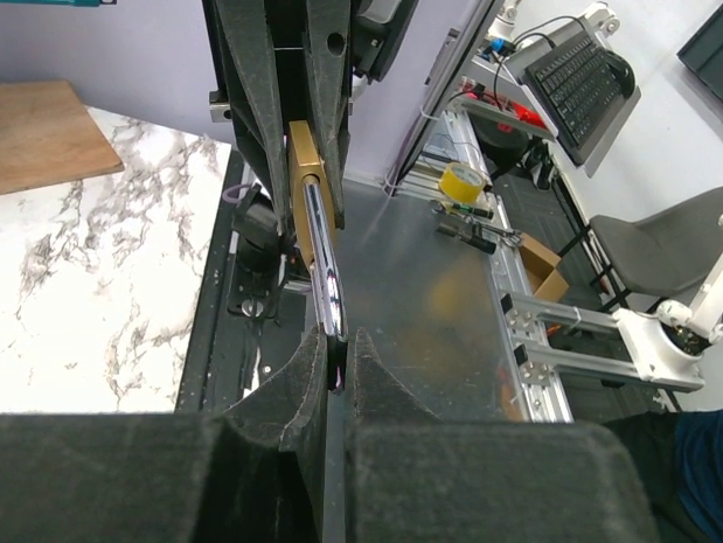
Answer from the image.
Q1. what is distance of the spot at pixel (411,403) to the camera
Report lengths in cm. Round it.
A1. In this image, the depth of the spot at pixel (411,403) is roughly 9 cm.

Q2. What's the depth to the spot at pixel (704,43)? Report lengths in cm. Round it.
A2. The range from the camera to the spot at pixel (704,43) is 219 cm.

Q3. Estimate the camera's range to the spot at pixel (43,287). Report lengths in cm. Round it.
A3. The z-distance from the camera to the spot at pixel (43,287) is 57 cm.

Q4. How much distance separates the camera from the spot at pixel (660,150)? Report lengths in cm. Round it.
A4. The z-distance from the camera to the spot at pixel (660,150) is 235 cm.

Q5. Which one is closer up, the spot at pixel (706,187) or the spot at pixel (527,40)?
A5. Of the spot at pixel (706,187) and the spot at pixel (527,40), the shallower in depth is the spot at pixel (527,40).

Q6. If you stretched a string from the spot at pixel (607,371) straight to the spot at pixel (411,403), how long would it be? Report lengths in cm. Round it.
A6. The spot at pixel (607,371) and the spot at pixel (411,403) sit about 88 cm from each other.

